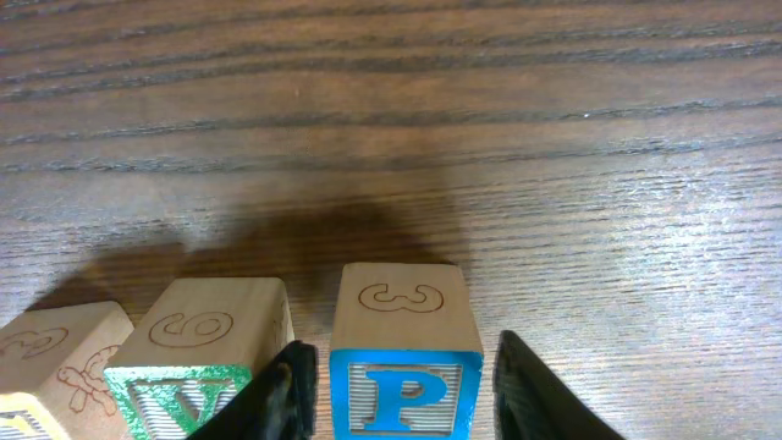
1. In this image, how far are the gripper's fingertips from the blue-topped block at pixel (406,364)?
2.0 centimetres in a straight line.
